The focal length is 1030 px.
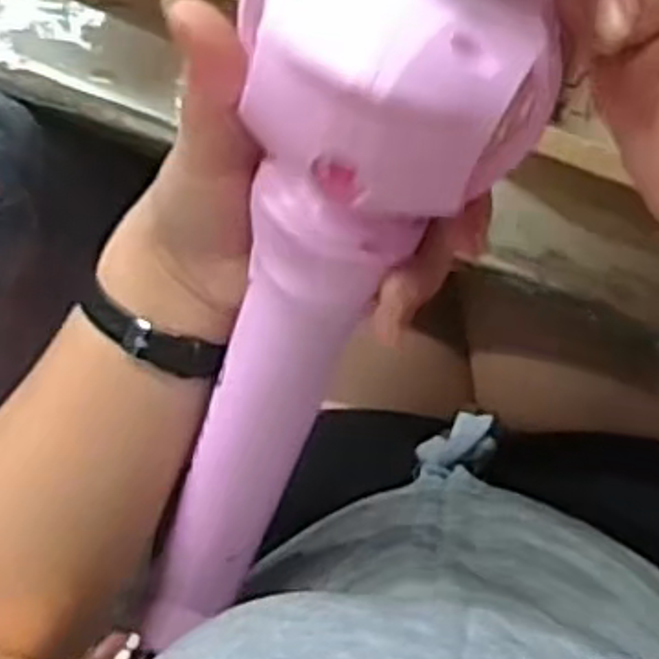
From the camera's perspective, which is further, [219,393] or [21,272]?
[21,272]

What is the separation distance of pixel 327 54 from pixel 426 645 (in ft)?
0.653

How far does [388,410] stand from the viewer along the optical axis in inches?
21.60

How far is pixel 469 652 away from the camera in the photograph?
338mm

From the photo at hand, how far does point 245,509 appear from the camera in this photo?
40.8cm

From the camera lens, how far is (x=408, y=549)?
44.2 centimetres

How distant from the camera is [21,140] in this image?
1.557 ft

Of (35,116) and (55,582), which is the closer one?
(55,582)

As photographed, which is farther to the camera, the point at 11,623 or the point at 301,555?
the point at 301,555

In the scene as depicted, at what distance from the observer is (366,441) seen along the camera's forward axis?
1.816 feet

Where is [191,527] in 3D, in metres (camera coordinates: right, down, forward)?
(-0.052, 0.078, 0.413)

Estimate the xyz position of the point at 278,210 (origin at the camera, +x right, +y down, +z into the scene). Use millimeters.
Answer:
(-14, -34, 305)

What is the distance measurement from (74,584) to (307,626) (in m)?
0.105

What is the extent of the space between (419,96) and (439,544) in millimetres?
254

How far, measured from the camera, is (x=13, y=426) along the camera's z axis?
0.401 m

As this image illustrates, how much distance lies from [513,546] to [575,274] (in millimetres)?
122

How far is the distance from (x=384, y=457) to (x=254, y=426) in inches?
7.22

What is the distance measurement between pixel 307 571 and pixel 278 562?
0.074 ft

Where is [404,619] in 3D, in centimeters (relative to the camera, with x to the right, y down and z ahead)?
(2.7, 10.0, 35.4)

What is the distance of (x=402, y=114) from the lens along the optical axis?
24.2 cm

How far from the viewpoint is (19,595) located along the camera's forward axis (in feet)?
1.293
